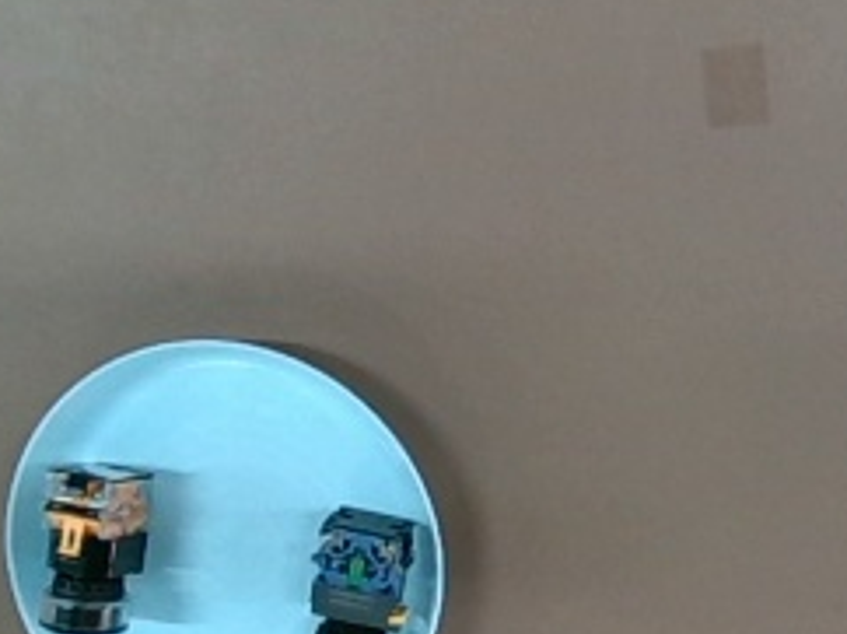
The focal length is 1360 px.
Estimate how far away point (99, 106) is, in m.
0.534
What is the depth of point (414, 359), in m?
0.544
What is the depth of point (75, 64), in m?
0.531
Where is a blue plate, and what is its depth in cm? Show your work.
Position in the image: (250, 436)
Endpoints: (8, 555), (442, 555)
Size in pixels = 442 - 8 = 434 px
True size ≈ 17.9 cm
Distance = focal length · true size / size in pixels = 1360 · 17.9 / 434 = 56.1 cm
